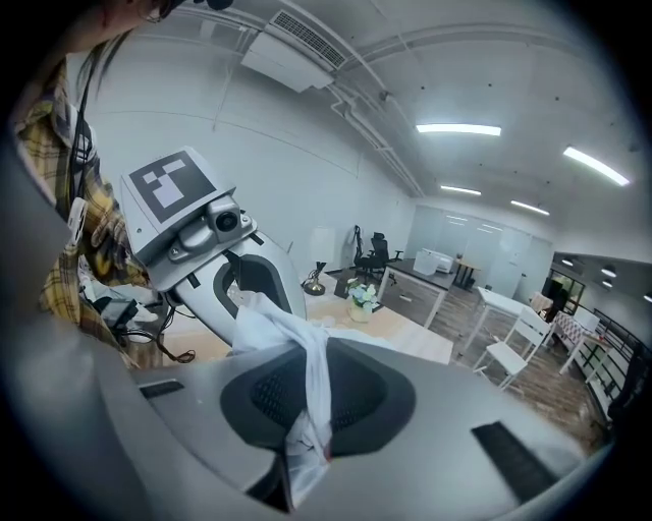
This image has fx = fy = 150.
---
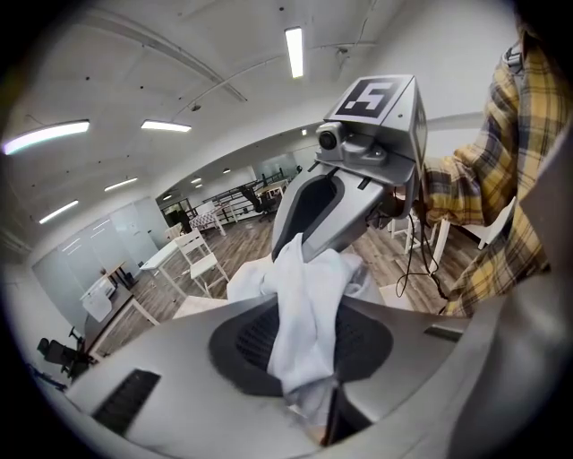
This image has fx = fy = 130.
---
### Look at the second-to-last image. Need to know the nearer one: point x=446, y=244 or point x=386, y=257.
point x=386, y=257

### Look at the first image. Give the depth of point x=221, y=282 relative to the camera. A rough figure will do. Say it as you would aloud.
eleven centimetres

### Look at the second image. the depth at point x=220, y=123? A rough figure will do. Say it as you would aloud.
three hundred two centimetres

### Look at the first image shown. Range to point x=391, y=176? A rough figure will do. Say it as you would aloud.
three hundred seventy-nine centimetres

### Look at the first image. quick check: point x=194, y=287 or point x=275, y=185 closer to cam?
point x=194, y=287

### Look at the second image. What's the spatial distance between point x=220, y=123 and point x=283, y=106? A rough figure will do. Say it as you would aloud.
one hundred eighty-five centimetres

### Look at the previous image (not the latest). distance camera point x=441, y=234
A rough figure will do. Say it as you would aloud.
four hundred sixty-six centimetres

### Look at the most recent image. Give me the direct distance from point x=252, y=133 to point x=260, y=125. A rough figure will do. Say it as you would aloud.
thirty centimetres

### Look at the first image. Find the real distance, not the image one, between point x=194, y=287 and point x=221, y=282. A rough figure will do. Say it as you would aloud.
two centimetres

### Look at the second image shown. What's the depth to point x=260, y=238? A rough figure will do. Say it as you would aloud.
two hundred eighty-eight centimetres

